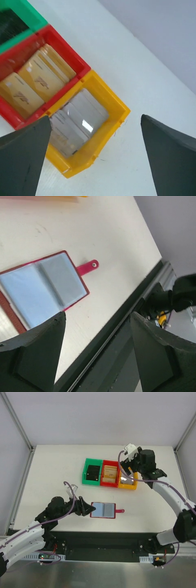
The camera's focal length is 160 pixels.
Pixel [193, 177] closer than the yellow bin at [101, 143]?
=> Yes.
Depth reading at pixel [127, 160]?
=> Around 0.389 metres.
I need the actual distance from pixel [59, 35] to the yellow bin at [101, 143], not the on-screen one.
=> Around 0.226 metres.
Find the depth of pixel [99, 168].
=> Around 0.359 metres.
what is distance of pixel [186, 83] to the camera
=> Around 0.520 metres.
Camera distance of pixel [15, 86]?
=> Around 0.324 metres.
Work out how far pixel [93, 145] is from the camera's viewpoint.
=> Around 0.311 metres.
